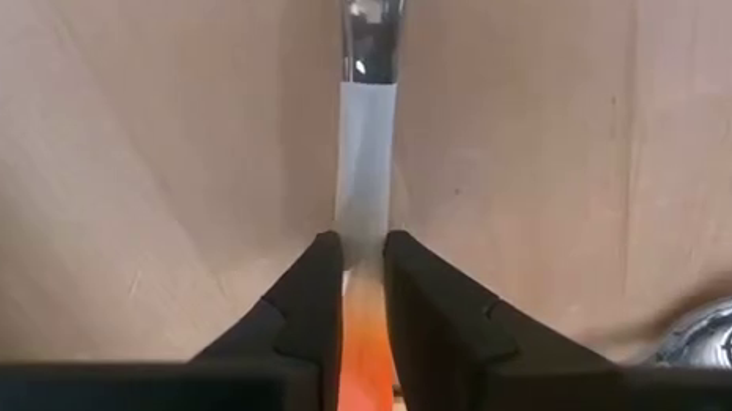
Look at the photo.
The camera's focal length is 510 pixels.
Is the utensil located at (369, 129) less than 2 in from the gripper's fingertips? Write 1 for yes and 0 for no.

1

